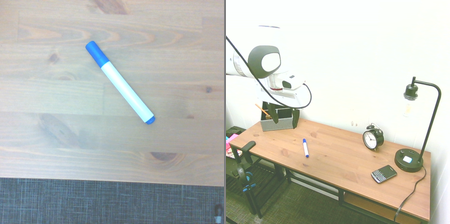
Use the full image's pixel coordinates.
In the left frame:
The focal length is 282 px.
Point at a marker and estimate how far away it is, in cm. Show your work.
Location: (119, 82)
Opposite edges: (88, 43), (152, 122)
Size in the image = √((152 - 88)² + (122 - 43)²) = 102 px
Actual size ≈ 13.4 cm
Depth = focal length · actual size / size in the image = 282 · 13.4 / 102 = 37.0 cm
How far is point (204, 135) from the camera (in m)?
0.379
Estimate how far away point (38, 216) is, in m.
1.033
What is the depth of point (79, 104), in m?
0.383
